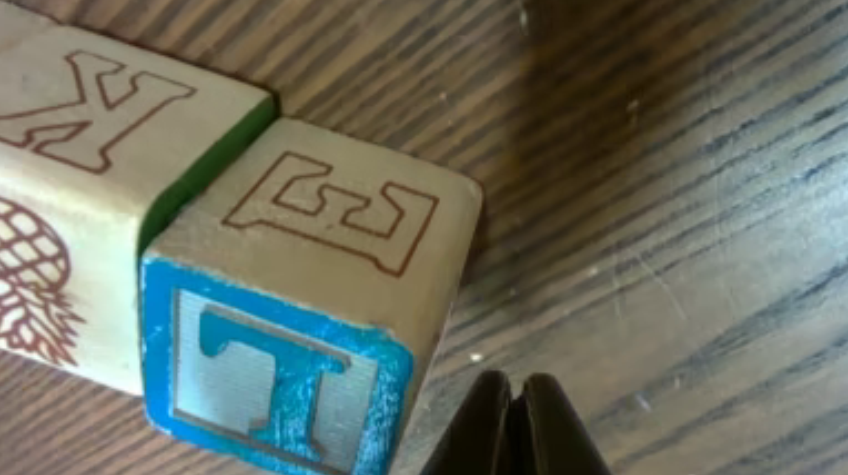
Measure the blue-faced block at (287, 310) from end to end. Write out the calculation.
True span ≈ 4.2 cm
Edges: (237, 456), (347, 137)
Span in the image = √((347 − 237)² + (456 − 137)²) = 337 px
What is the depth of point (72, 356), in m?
0.088
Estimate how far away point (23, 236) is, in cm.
7.9
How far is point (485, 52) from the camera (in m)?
0.088
